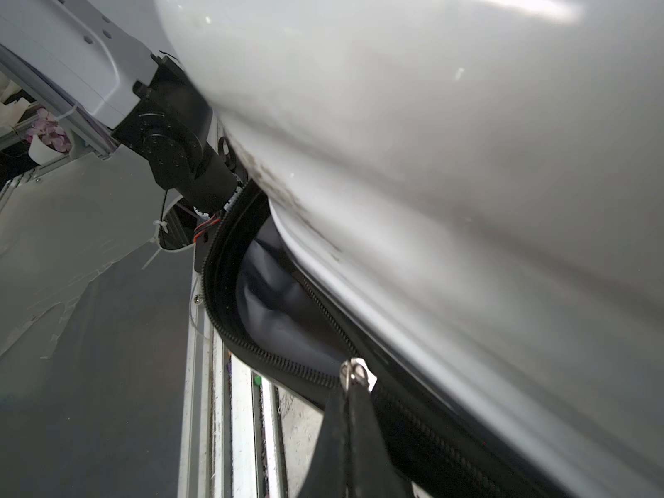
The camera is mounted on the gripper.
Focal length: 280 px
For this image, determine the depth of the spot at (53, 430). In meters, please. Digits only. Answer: 0.295
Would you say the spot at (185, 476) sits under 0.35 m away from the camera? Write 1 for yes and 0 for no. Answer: 1
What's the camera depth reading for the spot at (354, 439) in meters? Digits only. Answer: 0.071
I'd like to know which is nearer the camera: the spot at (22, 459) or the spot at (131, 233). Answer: spot at (22, 459)
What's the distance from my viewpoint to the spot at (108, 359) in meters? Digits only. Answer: 0.321
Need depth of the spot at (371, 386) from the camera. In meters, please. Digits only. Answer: 0.090
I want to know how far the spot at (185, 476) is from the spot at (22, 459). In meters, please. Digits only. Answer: 0.199
